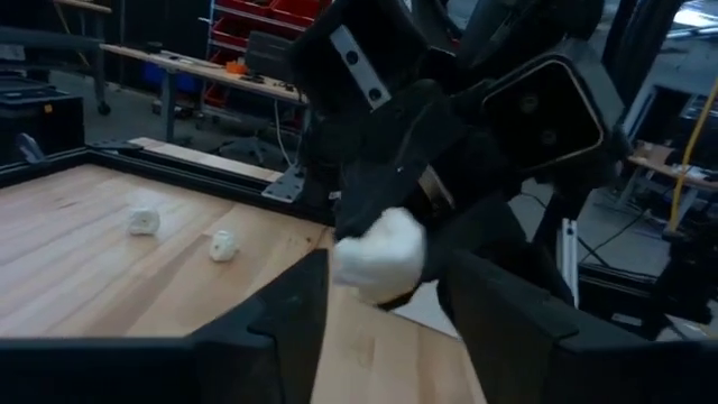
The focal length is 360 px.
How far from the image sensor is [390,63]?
0.174m

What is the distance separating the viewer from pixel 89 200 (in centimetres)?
46.3

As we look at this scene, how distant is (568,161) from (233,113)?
3.417m

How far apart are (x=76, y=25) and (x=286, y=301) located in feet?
13.760

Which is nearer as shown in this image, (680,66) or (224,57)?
(224,57)

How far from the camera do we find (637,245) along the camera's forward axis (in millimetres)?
3141

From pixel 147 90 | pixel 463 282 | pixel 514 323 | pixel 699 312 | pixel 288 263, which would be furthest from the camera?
pixel 147 90

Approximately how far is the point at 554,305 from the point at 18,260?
447 millimetres

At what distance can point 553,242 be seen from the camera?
0.533 metres

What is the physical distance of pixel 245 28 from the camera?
10.967ft

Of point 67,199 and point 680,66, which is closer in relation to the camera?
point 67,199

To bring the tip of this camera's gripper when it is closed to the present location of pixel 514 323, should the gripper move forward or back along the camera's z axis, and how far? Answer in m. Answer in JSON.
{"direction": "back", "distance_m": 0.040}

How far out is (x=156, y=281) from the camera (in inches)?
14.02

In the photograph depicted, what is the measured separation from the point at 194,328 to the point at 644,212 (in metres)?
4.922

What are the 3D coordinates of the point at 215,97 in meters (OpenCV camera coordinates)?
(-1.359, -1.009, 3.374)

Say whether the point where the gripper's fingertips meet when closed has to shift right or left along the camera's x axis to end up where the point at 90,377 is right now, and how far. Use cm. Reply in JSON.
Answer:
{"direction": "left", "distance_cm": 3.7}

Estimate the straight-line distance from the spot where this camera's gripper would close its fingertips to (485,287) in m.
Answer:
0.033

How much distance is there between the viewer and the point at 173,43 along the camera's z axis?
341.5cm

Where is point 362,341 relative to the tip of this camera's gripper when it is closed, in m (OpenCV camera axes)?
(-0.009, 0.112, 0.239)

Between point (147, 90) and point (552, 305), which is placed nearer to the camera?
point (552, 305)

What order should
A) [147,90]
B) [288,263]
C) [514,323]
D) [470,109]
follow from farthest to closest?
[147,90], [288,263], [470,109], [514,323]

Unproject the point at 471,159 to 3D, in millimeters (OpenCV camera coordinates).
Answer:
(53, -22, 175)

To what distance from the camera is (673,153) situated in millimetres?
3979

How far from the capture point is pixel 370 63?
170 mm

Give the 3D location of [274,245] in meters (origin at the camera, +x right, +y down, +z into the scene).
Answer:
(-0.114, 0.052, 0.473)

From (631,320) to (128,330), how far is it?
2.244ft

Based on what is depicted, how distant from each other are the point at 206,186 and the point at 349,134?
459 millimetres
